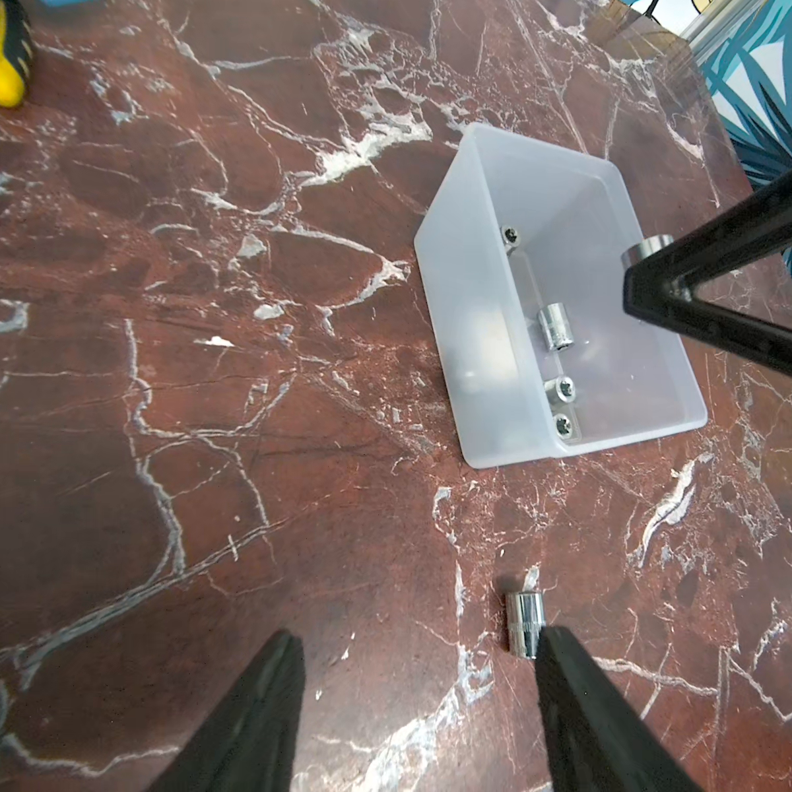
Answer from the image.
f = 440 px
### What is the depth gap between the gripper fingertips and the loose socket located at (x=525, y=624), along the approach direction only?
7.5 cm

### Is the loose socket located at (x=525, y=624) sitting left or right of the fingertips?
right

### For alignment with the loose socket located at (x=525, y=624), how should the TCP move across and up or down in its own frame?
4.9 cm to the right and 9.2 cm down

